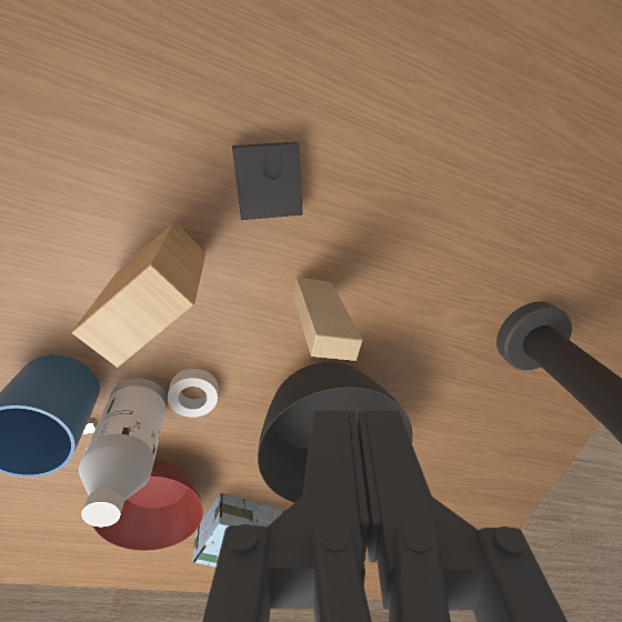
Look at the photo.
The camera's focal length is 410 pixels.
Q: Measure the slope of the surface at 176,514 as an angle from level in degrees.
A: 59
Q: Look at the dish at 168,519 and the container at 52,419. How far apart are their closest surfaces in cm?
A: 7.3
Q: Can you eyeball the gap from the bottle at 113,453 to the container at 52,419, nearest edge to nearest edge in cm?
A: 1.0
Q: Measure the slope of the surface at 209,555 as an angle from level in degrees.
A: 0
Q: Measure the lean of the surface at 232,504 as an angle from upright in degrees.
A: 0
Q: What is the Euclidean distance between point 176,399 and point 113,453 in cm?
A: 10.2
